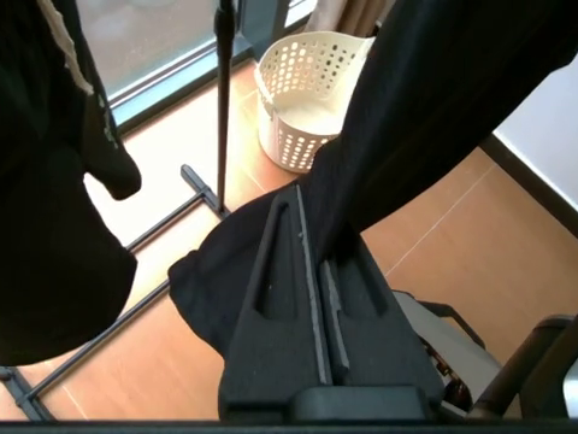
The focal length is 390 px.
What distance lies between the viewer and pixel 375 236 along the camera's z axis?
139.0 cm

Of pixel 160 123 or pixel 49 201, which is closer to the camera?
pixel 49 201

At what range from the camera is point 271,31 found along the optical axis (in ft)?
4.530

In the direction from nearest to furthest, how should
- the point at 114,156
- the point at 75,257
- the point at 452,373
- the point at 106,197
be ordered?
the point at 75,257
the point at 114,156
the point at 452,373
the point at 106,197

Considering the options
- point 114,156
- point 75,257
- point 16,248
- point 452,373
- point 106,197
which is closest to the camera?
point 16,248

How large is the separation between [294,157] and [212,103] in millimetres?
453

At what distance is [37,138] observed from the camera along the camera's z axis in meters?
0.294

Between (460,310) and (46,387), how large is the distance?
130.2cm

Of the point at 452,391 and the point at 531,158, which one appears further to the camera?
the point at 531,158

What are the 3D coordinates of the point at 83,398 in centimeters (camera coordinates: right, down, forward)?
(-57.9, 51.1, 107.2)

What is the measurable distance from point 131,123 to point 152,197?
11.66 inches

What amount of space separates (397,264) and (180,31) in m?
1.121

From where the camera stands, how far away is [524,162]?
4.886 feet

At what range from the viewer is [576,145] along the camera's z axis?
1320 millimetres

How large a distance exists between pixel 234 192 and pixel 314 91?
0.494 meters

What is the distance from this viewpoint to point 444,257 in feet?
4.600

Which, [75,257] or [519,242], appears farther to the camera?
[519,242]

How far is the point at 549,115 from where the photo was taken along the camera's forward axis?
4.347 ft

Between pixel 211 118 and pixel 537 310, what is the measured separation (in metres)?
1.359

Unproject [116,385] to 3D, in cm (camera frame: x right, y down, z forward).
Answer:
(-49.7, 48.2, 109.7)

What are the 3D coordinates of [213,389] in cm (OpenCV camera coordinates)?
(-22.1, 50.3, 112.6)

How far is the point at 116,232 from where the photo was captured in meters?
1.243

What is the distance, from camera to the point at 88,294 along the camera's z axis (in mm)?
474
